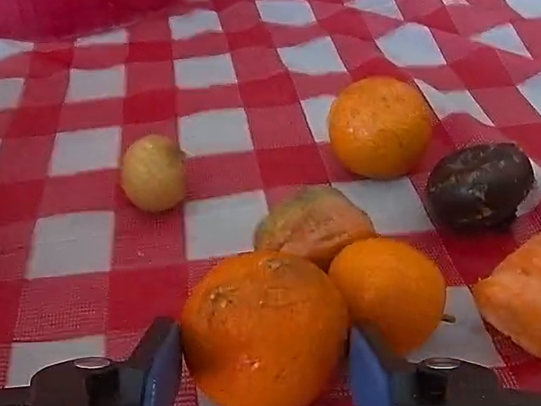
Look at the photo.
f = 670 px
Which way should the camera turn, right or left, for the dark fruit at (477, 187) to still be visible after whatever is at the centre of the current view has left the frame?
Right.
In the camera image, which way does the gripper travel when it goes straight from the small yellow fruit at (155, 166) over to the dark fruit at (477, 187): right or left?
Right.
